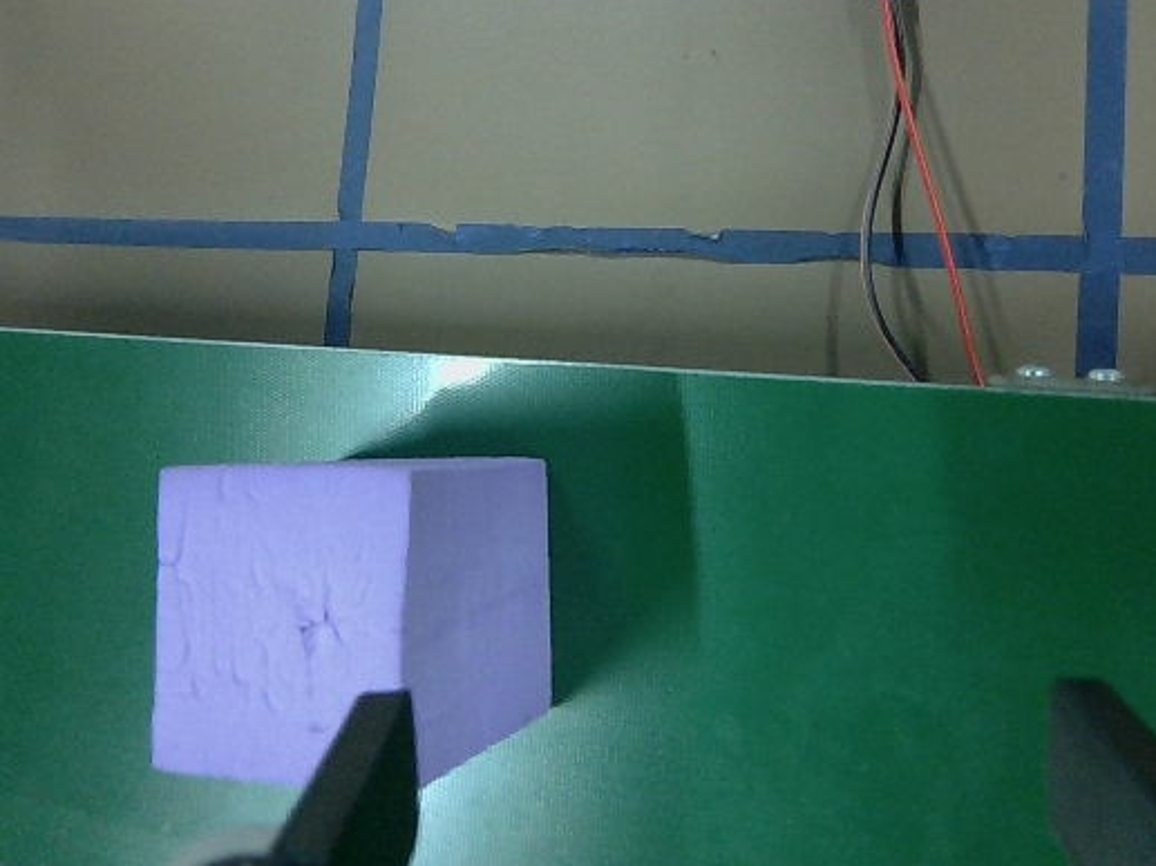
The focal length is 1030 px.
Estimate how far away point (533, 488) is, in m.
0.239
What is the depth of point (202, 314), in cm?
37.0
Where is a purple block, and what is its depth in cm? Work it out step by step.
Position in the image: (318, 585)
Endpoints: (157, 622), (548, 622)
Span in the image = 548 - 157 = 391 px
Real span ≈ 8.2 cm
Distance from the camera = focal length × real span / span in the image = 1030 × 8.2 / 391 = 21.6 cm
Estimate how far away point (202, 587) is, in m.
0.206
